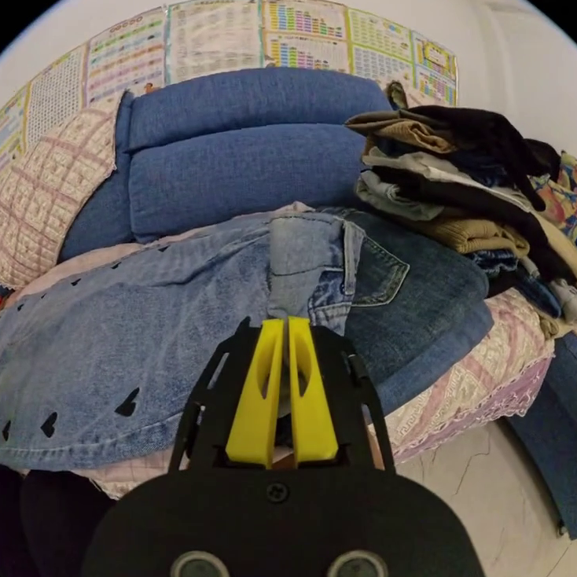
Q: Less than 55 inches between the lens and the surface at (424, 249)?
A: yes
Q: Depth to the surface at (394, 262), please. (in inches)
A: 23.2 inches
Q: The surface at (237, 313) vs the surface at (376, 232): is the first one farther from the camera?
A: no
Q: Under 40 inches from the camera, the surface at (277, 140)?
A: no
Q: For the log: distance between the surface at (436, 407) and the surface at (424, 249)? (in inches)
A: 17.5 inches
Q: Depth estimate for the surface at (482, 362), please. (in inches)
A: 19.6 inches
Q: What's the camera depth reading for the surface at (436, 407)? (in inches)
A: 17.1 inches
